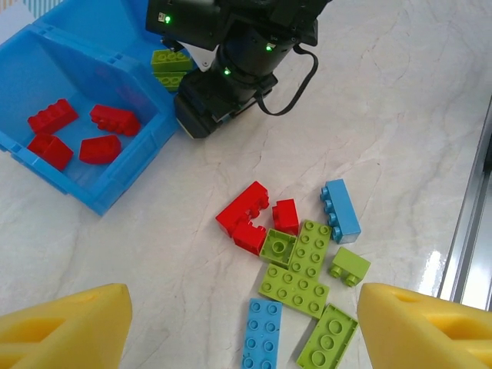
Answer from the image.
1. Is the green brick at pixel (301, 294) at a distance of less than 400 millimetres from the tips of the gripper fingers?
1. Yes
2. No
1. Yes
2. Up-down offset from the TCP line to the blue brick at pixel (262, 334), per the wrist camera?
1. down by 174 millimetres
2. up by 174 millimetres
1. down by 174 millimetres
3. Is the blue brick at pixel (262, 334) leftward or rightward of the gripper?
1. right
2. left
1. right
4. How much further along its pointing direction must the tool tip go to reach the level of the blue brick at pixel (262, 334)?
1. 122 millimetres
2. 57 millimetres
1. 122 millimetres
